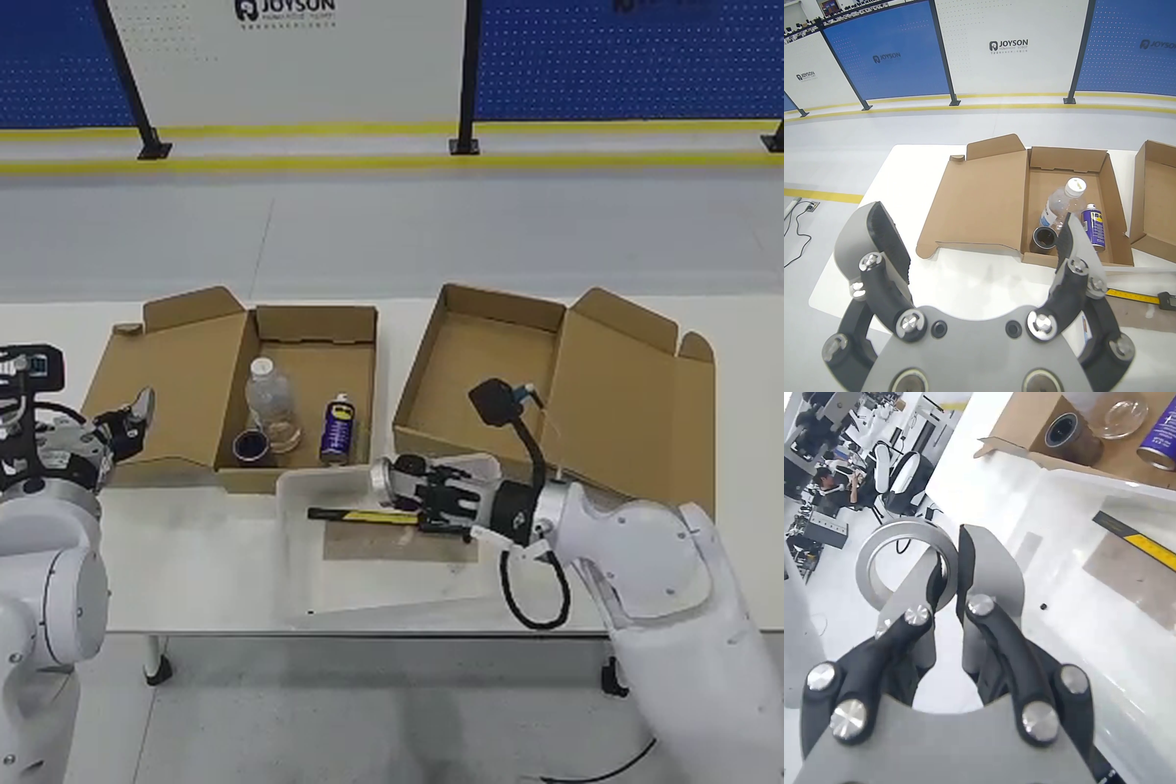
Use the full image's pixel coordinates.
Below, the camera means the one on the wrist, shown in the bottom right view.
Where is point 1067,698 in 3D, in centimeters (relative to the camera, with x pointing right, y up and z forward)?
(2.3, -2.9, 7.2)

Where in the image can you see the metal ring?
(902,532)

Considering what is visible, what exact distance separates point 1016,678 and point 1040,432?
40.8 cm

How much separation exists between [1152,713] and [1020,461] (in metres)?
0.442

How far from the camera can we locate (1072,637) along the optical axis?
13.57 inches

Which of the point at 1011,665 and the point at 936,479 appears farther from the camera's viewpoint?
the point at 936,479

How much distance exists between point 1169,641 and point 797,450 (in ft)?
1.457

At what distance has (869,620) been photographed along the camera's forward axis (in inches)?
107.18

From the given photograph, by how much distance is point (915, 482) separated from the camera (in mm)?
2369

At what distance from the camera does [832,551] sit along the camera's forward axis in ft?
17.039

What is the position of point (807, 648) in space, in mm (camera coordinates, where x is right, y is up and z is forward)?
(-277, -100, 386)

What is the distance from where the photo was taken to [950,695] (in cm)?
163.3

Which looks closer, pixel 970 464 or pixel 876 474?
pixel 970 464

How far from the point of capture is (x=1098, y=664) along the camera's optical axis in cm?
31.5

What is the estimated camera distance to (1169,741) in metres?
0.254

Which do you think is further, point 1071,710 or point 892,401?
point 892,401

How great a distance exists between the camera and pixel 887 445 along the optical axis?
92.22 inches

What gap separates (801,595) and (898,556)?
249.1 cm
